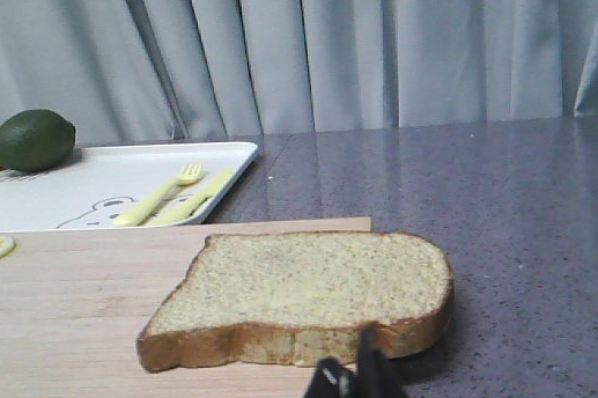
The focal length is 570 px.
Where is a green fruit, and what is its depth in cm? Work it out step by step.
Pixel: (36, 140)
Endpoints: (34, 110), (34, 171)
Size in the image = 171 - 110 = 61 px
Physical size: about 6.7 cm
Depth = focal length * physical size / size in the image = 570 * 6.7 / 61 = 62.6 cm
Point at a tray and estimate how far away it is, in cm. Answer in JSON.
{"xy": [76, 196], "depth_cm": 55.7}
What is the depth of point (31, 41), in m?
0.732
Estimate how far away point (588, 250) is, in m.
0.376
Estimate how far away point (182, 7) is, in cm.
71.1
